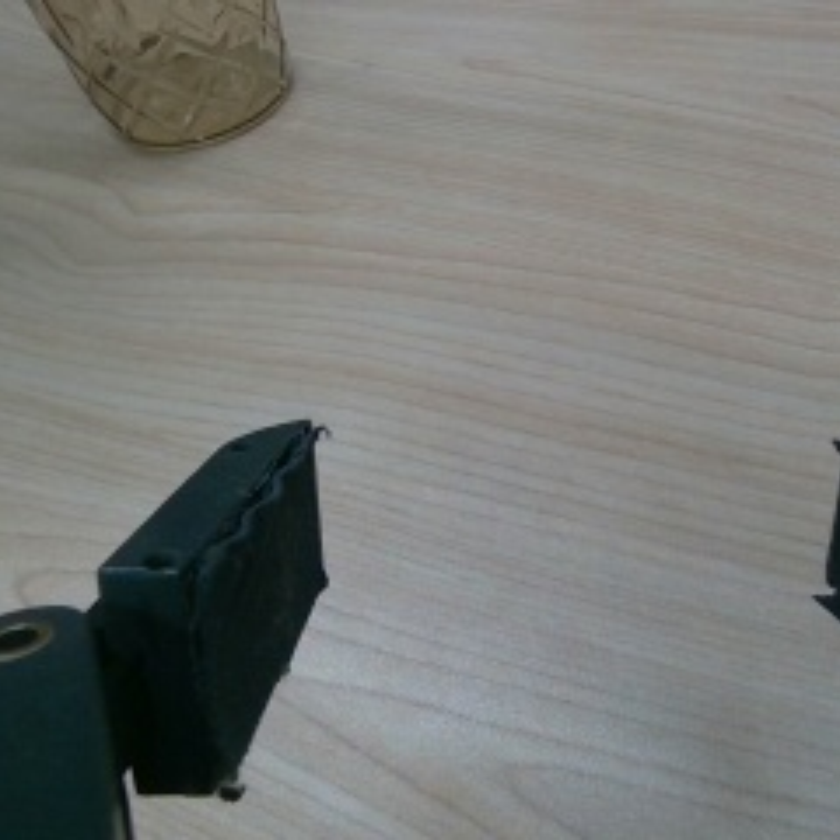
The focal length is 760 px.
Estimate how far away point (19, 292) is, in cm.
22.8
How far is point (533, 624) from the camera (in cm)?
15.5
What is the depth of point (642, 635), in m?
0.151
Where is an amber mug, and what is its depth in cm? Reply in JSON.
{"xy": [180, 61], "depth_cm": 24.8}
